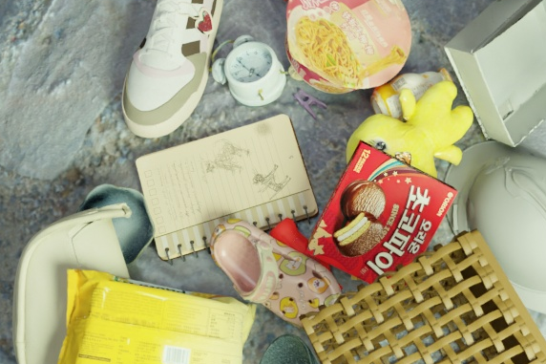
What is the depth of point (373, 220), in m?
1.08
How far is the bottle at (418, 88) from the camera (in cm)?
119.4
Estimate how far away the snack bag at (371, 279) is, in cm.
114.7
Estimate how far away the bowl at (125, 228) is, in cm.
117.6
